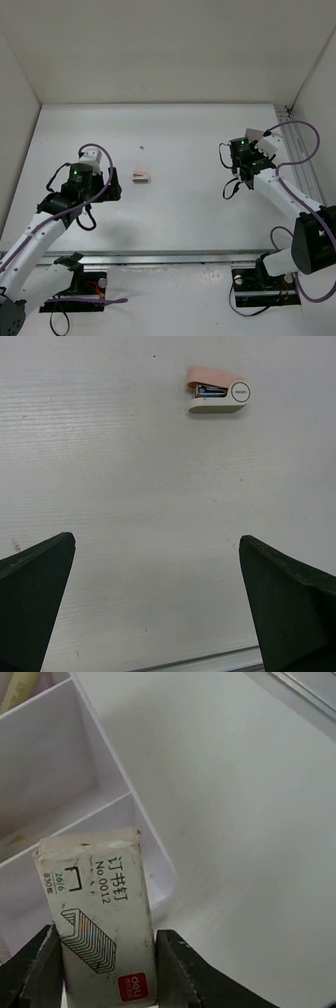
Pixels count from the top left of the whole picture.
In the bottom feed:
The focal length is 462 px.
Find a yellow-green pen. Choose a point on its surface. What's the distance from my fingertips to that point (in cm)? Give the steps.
Where the fingertips would meet: pixel (109, 938), depth ~ 14.9 cm
Yellow-green pen: pixel (23, 675), depth ~ 22.8 cm
Ahead = object depth - fingertip depth = 22.8 - 14.9 = 7.9 cm
Right of the fingertips ~ -4.2 cm
Down from the fingertips ~ -11.9 cm
Total distance = sqrt(ahead**2 + right**2 + down**2) = sqrt(7.9**2 + (-4.2)**2 + (-11.9)**2) = 14.9 cm
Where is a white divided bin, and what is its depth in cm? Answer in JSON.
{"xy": [2, 742], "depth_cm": 20.7}
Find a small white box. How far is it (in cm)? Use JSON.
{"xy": [96, 905], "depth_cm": 12.9}
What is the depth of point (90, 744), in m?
0.243
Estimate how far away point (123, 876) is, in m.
0.126
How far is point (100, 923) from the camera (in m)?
0.130
